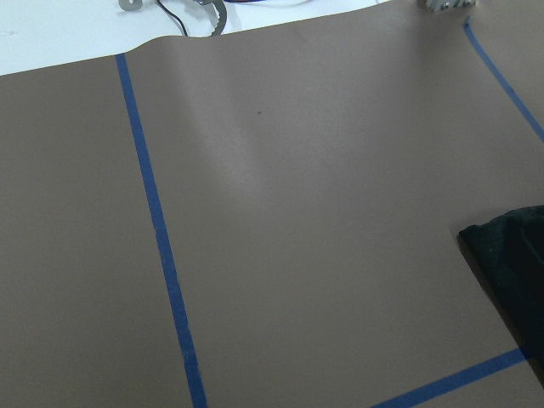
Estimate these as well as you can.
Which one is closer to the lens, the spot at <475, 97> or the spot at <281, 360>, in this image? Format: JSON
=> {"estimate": "spot at <281, 360>"}
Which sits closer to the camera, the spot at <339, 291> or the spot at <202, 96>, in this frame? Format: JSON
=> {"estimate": "spot at <339, 291>"}
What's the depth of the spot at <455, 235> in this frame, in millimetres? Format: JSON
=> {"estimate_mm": 352}
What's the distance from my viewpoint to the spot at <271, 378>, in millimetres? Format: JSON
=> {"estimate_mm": 294}
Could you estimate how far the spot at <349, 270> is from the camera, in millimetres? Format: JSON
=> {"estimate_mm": 332}
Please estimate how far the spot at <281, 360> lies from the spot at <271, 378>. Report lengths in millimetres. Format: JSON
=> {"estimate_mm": 15}
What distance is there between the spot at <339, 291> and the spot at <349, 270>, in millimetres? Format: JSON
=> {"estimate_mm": 21}
